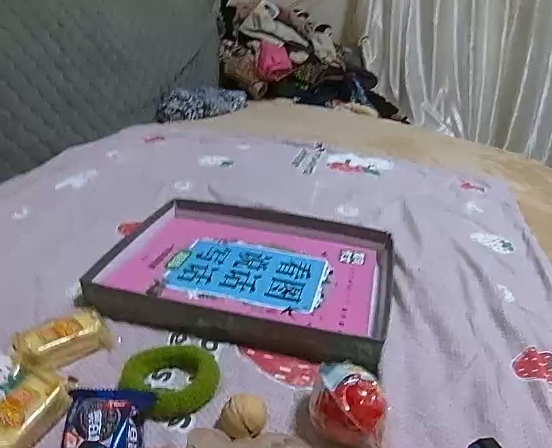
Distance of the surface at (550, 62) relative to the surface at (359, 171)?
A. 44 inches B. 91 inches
B
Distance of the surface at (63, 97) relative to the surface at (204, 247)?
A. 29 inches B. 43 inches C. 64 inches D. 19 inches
A
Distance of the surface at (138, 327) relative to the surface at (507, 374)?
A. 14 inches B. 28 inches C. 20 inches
A
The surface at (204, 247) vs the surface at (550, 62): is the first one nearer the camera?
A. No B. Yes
B
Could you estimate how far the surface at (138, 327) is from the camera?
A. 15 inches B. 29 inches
A
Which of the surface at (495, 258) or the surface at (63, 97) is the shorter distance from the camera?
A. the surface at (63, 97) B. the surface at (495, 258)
B
